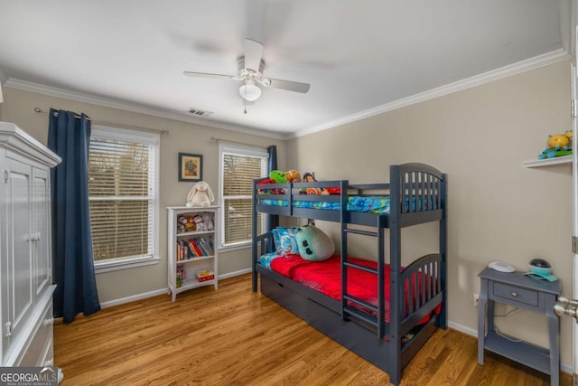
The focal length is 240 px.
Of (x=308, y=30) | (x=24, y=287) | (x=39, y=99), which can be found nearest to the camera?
(x=24, y=287)

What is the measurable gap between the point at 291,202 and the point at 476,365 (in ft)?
6.72

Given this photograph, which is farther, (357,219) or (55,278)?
(55,278)

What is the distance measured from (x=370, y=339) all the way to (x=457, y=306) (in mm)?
1074

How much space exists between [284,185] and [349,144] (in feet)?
3.98

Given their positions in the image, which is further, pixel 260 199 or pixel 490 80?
pixel 260 199

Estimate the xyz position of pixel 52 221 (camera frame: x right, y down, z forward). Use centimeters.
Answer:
(-239, 29, 244)

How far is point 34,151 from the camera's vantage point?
4.24ft

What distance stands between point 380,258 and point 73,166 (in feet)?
10.1

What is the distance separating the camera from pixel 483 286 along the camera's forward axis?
1909mm

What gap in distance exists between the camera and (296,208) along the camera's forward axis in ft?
8.63

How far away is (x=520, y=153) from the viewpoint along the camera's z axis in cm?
200

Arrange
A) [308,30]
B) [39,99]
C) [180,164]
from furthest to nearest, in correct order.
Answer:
[180,164] → [39,99] → [308,30]

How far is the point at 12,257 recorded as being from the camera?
108 centimetres

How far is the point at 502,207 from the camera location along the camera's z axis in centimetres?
208

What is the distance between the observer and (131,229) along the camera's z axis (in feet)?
9.83

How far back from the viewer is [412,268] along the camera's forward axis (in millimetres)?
1909

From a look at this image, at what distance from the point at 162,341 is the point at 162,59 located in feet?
8.00

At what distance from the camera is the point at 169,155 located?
3215 mm

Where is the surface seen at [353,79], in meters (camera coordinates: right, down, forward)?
(0.60, -1.06, 2.25)

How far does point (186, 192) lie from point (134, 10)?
2.30 meters

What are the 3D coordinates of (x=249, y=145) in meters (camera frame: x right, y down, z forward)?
(-0.64, -0.78, 3.95)

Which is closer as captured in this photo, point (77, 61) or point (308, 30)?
point (308, 30)
